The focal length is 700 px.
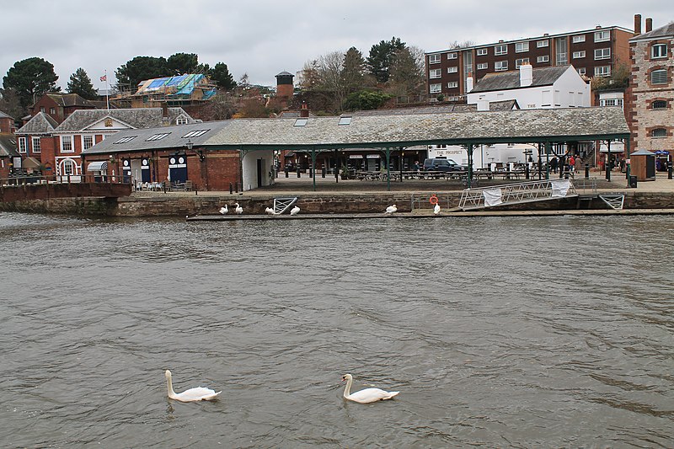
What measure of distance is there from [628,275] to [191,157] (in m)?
30.7

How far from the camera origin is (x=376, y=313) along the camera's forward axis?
53.4 ft

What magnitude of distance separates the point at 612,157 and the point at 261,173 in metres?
26.9

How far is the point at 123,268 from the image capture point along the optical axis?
2295 cm

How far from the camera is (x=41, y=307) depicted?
17766 mm

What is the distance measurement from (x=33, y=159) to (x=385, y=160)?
35292 millimetres

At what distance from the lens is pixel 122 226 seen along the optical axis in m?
35.6

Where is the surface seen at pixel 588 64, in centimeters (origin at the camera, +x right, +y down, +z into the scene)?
(2700, -1719, 7556)

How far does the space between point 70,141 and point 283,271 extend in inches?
2061

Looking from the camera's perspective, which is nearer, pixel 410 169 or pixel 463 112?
pixel 463 112

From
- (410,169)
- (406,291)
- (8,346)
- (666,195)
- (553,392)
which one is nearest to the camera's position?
(553,392)

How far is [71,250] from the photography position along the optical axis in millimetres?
27156

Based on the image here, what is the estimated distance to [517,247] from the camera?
80.5 ft

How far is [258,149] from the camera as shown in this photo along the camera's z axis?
4159 cm

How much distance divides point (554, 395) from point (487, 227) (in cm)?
1893

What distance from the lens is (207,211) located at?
38.7 metres

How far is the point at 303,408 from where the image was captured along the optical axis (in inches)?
439

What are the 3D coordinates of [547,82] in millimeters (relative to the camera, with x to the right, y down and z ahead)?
(18312, -12404, 61312)

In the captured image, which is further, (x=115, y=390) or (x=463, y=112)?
(x=463, y=112)

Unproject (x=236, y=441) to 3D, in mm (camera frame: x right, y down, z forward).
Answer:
(-1457, 3146, 10188)

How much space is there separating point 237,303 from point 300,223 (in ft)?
52.9

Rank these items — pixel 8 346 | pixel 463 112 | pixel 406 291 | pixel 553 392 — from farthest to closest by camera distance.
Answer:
pixel 463 112
pixel 406 291
pixel 8 346
pixel 553 392

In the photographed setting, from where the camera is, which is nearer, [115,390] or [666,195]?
[115,390]
